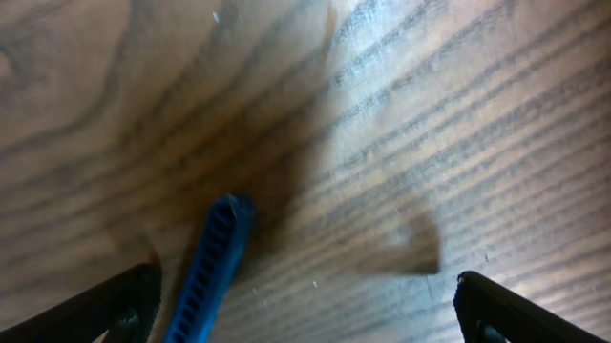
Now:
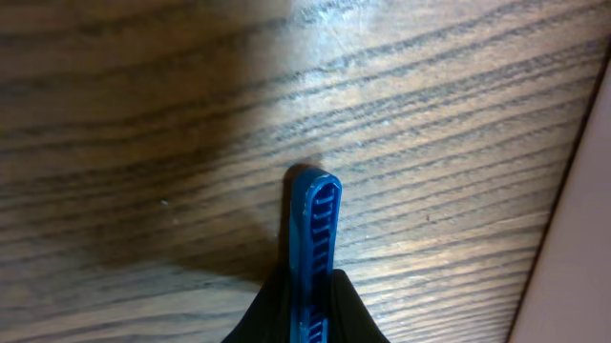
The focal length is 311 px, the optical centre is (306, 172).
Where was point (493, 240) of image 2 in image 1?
[571, 264]
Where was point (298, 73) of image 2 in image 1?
[330, 172]
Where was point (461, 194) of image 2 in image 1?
[513, 228]
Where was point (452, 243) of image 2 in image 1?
[523, 275]
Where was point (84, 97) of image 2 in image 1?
[190, 229]
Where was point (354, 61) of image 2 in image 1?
[371, 150]
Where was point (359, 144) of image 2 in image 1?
[396, 210]
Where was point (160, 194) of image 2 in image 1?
[251, 284]
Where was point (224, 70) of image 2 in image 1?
[275, 185]
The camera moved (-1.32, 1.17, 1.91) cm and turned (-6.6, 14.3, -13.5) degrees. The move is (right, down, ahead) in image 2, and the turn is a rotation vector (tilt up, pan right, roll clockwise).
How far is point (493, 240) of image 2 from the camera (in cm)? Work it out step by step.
In image 1: (571, 264)
Lens distortion: small
Corrected for the turn = (571, 264) rotated by (6.6, -14.3, 13.5) degrees = (435, 257)
Parallax in x = 435 − 493 = -58 px
Pixels from centre = 435 − 306 = 129 px
Depth = (focal length × move right − pixels from centre × move ahead) / parallax = (311 × (-1.32) − 129 × 1.91) / (-58) = (-410.52 − 246.39) / (-58) = -656.91 / (-58) = 11.3 cm
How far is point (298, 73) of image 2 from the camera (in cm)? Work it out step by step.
In image 1: (330, 172)
Lens distortion: small
Corrected for the turn = (330, 172) rotated by (6.6, -14.3, 13.5) degrees = (256, 132)
Parallax in y = 132 − 73 = 59 px
Pixels from centre = 132 − 172 = -40 px
Depth = (focal length × move down − pixels from centre × move ahead) / parallax = (311 × 1.17 − (-40) × 1.91) / 59 = (363.87 − (-76.4)) / 59 = 440.27 / 59 = 7.5 cm
